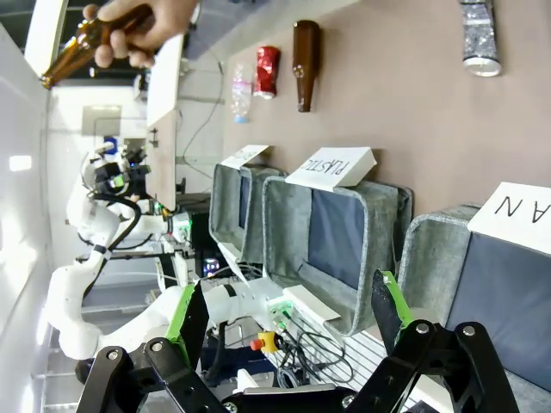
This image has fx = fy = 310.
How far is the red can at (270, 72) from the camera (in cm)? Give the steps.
Physical size ~ 5.3 cm
Edges: (256, 71), (278, 73)
Size in the image = sqrt((278 - 256)**2 + (73 - 71)**2) = 22 px
Depth = focal length * physical size / size in the image = 310 * 5.3 / 22 = 74.7 cm
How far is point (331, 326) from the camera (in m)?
0.48
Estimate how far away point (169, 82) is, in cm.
190.7
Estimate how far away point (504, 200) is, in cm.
26.5
